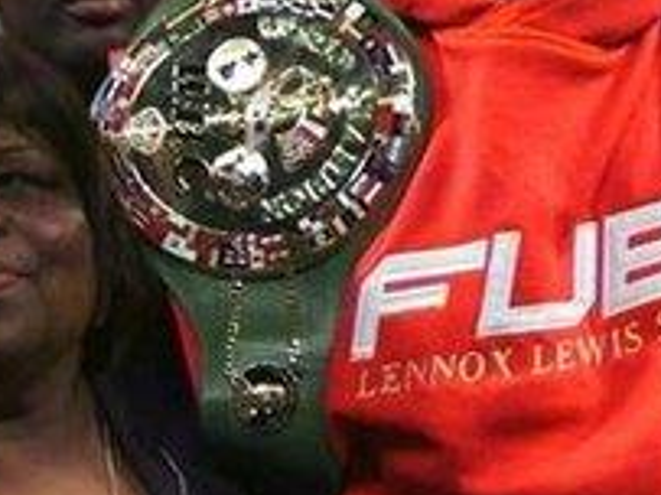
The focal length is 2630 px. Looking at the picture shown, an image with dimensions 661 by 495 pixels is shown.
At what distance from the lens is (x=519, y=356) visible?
1563mm

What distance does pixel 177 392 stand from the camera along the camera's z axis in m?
1.79

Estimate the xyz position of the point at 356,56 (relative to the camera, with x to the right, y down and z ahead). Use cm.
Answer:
(2, -12, 165)

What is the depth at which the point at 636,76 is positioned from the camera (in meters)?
1.64

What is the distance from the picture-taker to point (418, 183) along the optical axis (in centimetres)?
162

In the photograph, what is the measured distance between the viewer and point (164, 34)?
1701 mm

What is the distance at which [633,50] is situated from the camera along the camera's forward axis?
166 cm

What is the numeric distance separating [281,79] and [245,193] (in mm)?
76

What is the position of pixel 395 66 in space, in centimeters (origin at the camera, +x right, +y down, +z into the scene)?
(4, -11, 165)

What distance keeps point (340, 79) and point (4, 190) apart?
22cm

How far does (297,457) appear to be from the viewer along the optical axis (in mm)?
1621

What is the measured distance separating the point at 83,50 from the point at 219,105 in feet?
2.24

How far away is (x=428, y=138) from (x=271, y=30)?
13cm

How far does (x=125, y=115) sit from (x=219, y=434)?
214mm

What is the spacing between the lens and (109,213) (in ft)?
5.43

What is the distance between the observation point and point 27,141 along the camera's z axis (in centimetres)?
163

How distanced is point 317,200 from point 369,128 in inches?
2.2

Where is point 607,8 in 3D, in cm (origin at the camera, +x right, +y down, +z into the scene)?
(17, -15, 165)
